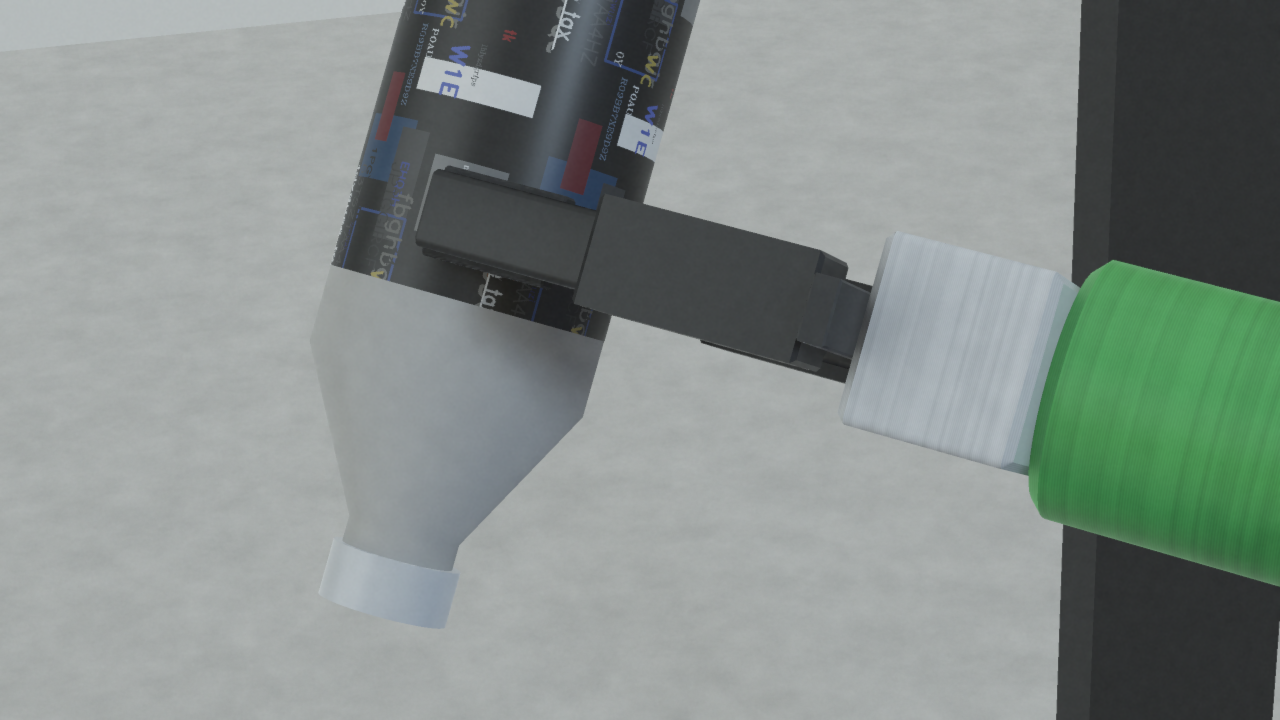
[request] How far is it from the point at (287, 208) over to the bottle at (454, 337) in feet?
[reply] 10.3 feet
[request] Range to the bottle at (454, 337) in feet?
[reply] 1.9 feet
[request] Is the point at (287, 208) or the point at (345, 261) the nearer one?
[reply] the point at (345, 261)
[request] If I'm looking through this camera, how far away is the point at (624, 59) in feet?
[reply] 1.9 feet
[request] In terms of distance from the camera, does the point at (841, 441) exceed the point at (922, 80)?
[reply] nope
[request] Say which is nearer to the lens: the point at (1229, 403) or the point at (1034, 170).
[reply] the point at (1229, 403)
